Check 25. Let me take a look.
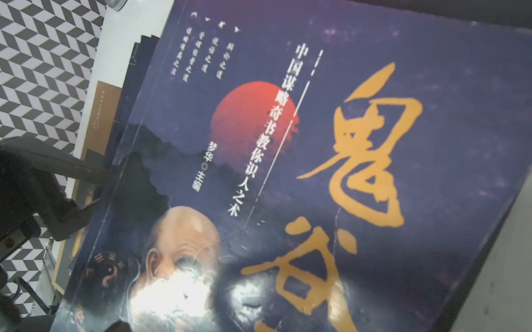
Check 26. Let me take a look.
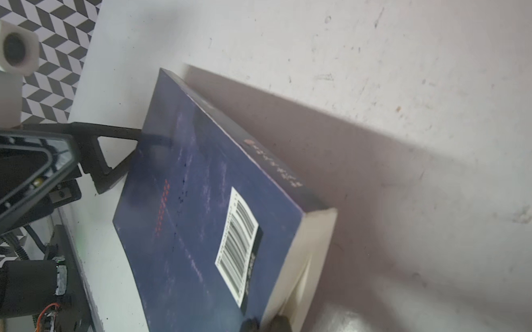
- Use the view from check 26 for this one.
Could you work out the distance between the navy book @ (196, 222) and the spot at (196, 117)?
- Approx. 0.054 m
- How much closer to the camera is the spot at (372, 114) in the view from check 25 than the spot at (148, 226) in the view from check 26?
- 0.088 m
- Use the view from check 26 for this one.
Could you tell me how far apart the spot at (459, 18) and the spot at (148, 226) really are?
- Approx. 0.193 m
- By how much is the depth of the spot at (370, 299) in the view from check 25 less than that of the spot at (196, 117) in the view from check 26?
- 0.067 m
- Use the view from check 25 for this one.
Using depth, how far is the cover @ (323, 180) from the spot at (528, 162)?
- Approx. 0.051 m
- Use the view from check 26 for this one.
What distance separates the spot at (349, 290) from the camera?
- Approx. 0.117 m
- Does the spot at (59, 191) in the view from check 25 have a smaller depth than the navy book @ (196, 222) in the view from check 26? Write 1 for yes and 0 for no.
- 0
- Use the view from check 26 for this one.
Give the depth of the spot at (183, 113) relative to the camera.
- Approx. 0.162 m
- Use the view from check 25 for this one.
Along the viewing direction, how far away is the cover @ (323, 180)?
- Approx. 0.094 m
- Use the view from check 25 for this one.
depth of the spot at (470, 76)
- Approx. 0.084 m
